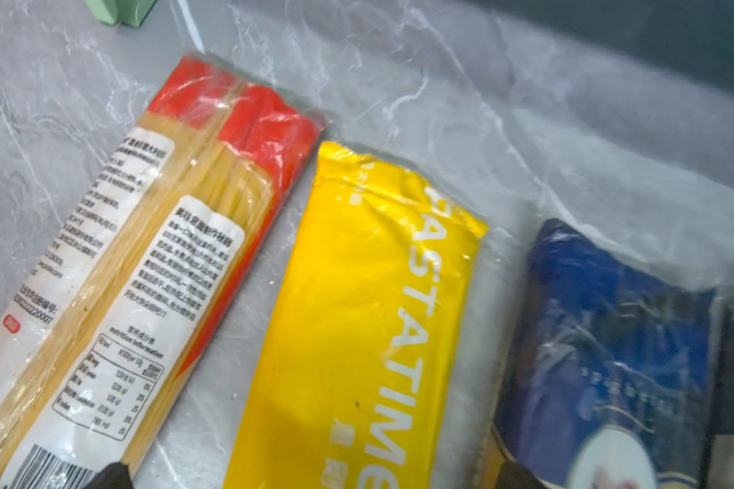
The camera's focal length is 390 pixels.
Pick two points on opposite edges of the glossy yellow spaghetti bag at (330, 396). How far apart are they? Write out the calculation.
True span ~ 7.6 cm
Edges: (255, 376), (439, 426)
Span in the image = sqrt((439 - 255)**2 + (426 - 376)**2) = 191 px
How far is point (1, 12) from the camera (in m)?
0.24
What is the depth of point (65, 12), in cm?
23.6
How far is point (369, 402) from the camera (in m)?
0.15
